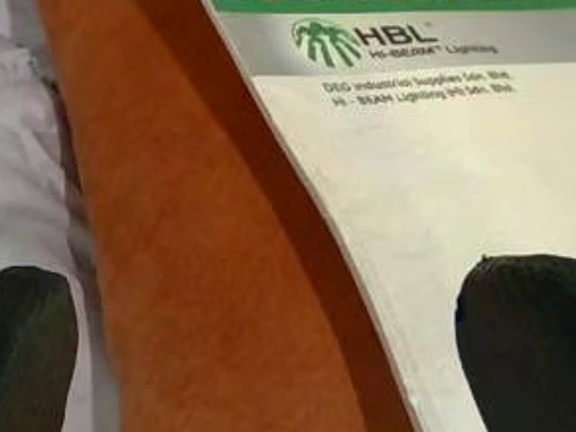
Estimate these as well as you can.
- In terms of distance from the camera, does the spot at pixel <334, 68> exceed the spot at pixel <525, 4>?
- No.
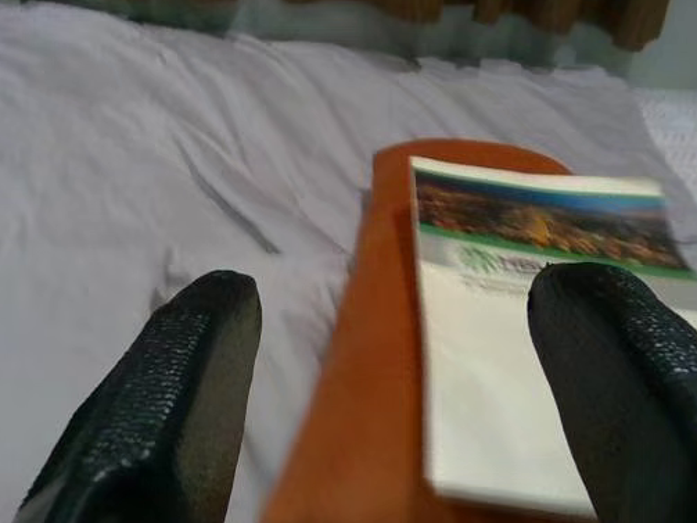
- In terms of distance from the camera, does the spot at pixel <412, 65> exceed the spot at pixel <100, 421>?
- Yes.
